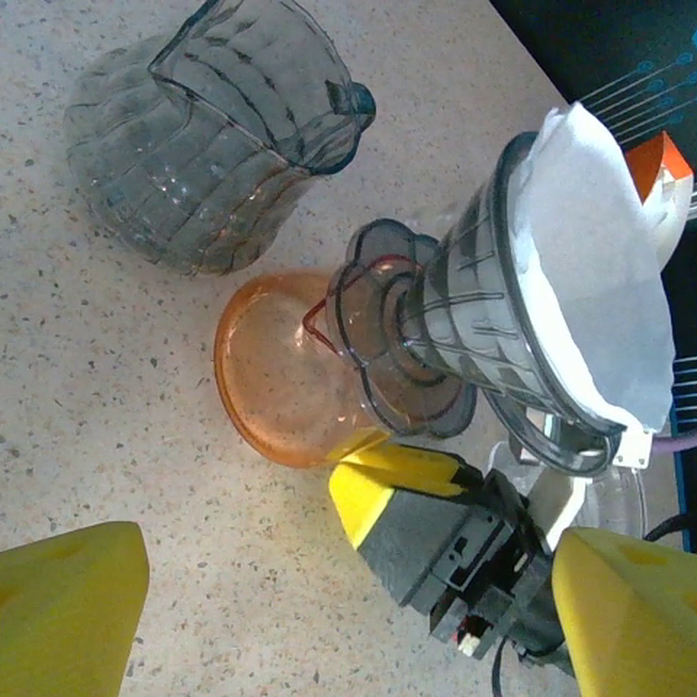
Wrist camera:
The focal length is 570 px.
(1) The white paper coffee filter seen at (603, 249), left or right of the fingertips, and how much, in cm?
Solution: 9.1 cm to the right
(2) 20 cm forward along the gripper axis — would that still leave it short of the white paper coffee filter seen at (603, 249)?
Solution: No
